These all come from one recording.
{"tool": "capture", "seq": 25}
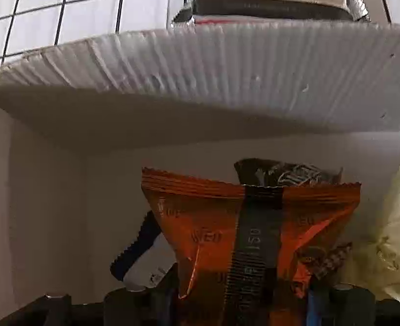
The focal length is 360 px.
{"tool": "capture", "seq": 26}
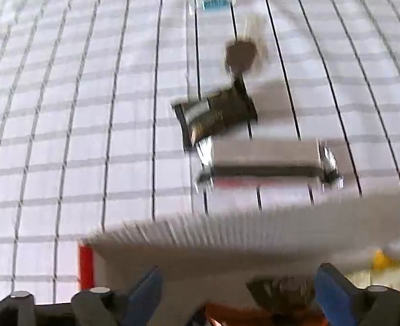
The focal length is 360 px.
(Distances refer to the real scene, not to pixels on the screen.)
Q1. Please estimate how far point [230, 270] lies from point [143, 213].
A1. About 9.8 cm

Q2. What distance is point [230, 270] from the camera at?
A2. About 28.1 cm

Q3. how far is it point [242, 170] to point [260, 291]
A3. About 10.5 cm

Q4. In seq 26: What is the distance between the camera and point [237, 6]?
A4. About 45.5 cm

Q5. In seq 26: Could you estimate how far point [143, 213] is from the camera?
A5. About 32.9 cm

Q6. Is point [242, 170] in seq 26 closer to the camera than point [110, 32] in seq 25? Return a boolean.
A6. False

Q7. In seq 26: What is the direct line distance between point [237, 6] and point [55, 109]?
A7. About 26.4 cm

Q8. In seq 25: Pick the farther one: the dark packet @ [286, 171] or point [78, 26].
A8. Point [78, 26]

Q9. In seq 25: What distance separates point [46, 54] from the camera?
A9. About 11.4 cm

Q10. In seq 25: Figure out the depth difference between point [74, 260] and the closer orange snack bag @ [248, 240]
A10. About 7.7 cm

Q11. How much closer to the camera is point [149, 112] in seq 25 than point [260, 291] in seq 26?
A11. 11.6 cm

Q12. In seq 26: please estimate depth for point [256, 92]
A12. About 38.2 cm

